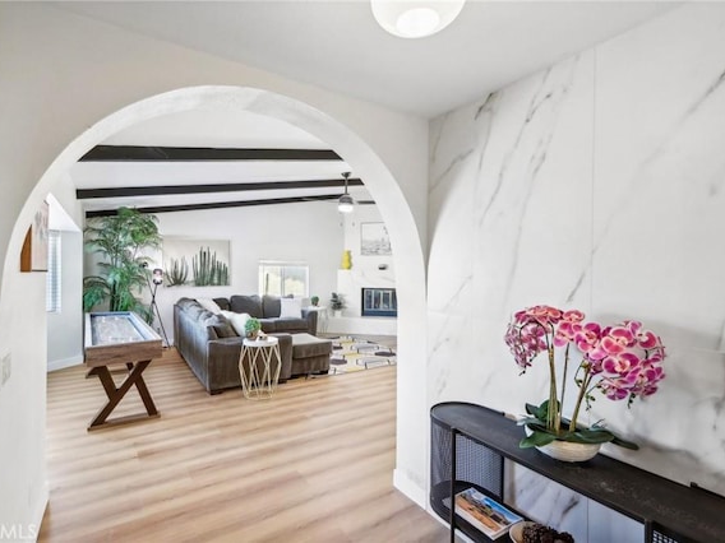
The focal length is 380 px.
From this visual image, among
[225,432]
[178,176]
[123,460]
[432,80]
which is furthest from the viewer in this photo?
[178,176]

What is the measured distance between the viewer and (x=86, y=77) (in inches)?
56.1

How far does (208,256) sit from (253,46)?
6188 millimetres

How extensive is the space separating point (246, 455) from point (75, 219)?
157 inches

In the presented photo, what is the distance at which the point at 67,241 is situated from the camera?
17.3ft

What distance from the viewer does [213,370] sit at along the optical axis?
418 cm

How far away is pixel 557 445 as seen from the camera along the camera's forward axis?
1.40 m

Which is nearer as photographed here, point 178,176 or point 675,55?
point 675,55

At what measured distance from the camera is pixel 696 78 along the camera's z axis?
1344 millimetres

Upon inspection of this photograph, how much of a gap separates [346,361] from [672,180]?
4959mm

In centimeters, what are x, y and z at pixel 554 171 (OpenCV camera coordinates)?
(85, -45, 174)

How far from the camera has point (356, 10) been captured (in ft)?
4.53

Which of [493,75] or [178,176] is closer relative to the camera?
[493,75]

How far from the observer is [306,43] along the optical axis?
1589mm

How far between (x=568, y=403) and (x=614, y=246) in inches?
26.7

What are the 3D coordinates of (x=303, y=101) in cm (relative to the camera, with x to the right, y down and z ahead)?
(-30, -86, 193)

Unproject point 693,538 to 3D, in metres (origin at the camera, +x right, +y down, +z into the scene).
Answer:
(0.86, 0.70, 1.04)

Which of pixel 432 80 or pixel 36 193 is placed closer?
pixel 36 193

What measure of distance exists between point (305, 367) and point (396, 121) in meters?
3.57

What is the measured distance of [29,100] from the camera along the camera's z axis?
4.35ft

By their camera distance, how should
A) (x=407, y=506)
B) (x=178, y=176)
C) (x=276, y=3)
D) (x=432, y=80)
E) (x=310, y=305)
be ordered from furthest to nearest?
(x=310, y=305), (x=178, y=176), (x=407, y=506), (x=432, y=80), (x=276, y=3)

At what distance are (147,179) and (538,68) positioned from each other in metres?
4.30

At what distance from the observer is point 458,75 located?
1869 millimetres
